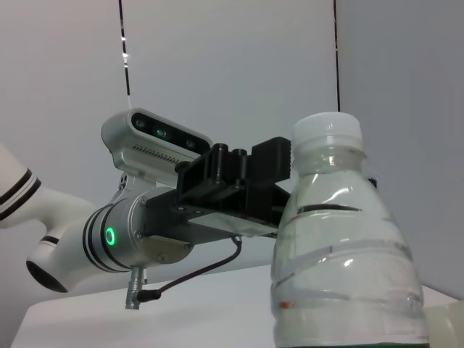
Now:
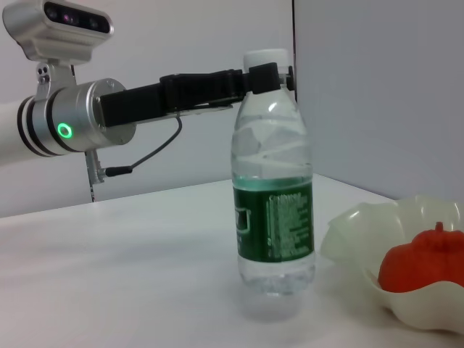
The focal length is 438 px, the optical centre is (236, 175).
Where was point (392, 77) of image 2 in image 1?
[437, 177]
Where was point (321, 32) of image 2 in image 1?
[365, 129]
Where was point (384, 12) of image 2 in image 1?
[426, 116]
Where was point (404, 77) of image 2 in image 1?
[450, 178]
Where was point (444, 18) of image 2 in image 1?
out of view
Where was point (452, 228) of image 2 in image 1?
out of view
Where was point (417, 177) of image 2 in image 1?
out of view
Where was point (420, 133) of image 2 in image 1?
out of view
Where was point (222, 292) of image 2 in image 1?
out of view
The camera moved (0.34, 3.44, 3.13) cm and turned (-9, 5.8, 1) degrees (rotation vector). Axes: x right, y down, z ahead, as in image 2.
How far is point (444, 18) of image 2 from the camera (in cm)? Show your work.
Same point in image 1: out of view, so can't triangulate
Depth ~ 52.9 cm
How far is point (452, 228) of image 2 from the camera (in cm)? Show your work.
Same point in image 1: out of view, so can't triangulate
Depth ~ 45.0 cm
